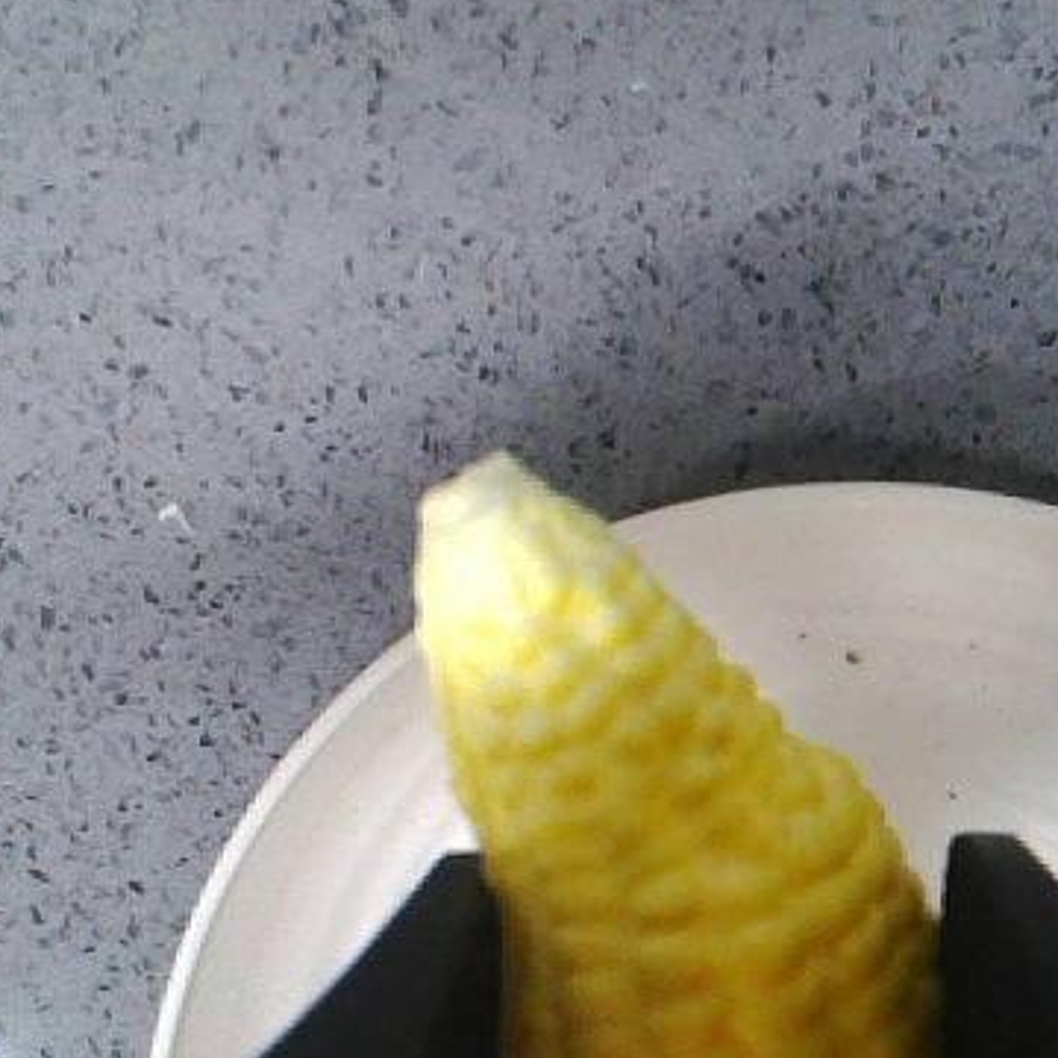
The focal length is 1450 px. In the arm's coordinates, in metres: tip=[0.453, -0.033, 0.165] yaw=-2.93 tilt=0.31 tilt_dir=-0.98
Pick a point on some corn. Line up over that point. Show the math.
Corn: at (721, 983)
Spot straight below the gripper: (728, 938)
Offset right in the image ≈ 0.000 m
Offset up in the image ≈ 0.002 m
Image right, in the arm's axes = (cos(yaw), sin(yaw)) = (cos(-2.93), sin(-2.93)) = (-0.978, -0.210)
Image up, in the arm's axes = (-sin(yaw), cos(yaw)) = (0.210, -0.978)
Move = offset right × image right + offset up × image up = 0.000 × (-0.978, -0.210) + 0.002 × (0.210, -0.978) = (0.000, -0.002) m
New position = tip + move = (0.453, -0.033) + (0.000, -0.002) = (0.453, -0.035) m
Distance to move = √(0.000² + (-0.002)²) = 0.002 m
Lined up before moving (within 0.02 m)? 0.002 < 0.02, so yes
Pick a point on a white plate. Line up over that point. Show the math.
White plate: at (1030, 668)
Spot straight below the gripper: (728, 938)
Offset right in the image ≈ 0.033 m
Offset up in the image ≈ 0.010 m
Image right, in the arm's axes = (cos(yaw), sin(yaw)) = (cos(-2.93), sin(-2.93)) = (-0.978, -0.210)
Image up, in the arm's axes = (-sin(yaw), cos(yaw)) = (0.210, -0.978)
Move = offset right × image right + offset up × image up = 0.033 × (-0.978, -0.210) + 0.010 × (0.210, -0.978) = (-0.030, -0.017) m
New position = tip + move = (0.453, -0.033) + (-0.030, -0.017) = (0.423, -0.050) m
Distance to move = √((-0.030)² + (-0.017)²) = 0.034 m
Lined up before moving (within 0.02 m)? 0.034 ≥ 0.02, so no
